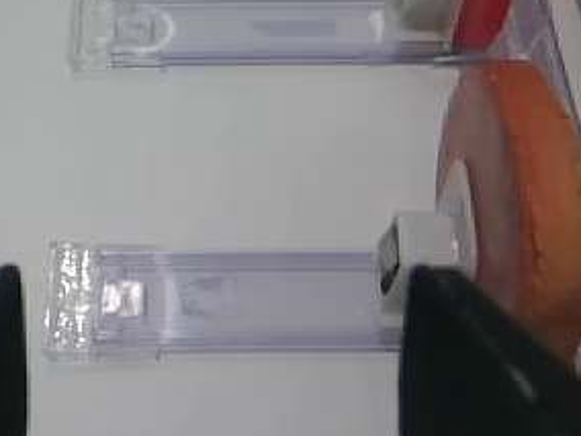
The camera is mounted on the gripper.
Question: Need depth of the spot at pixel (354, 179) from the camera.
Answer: 36.1 centimetres

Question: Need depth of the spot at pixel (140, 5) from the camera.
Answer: 39.6 centimetres

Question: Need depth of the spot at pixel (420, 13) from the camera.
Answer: 36.6 centimetres

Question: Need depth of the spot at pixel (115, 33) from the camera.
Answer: 38.9 centimetres

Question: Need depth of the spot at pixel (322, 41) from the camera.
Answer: 38.9 centimetres

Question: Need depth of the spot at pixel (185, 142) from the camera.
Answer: 36.7 centimetres

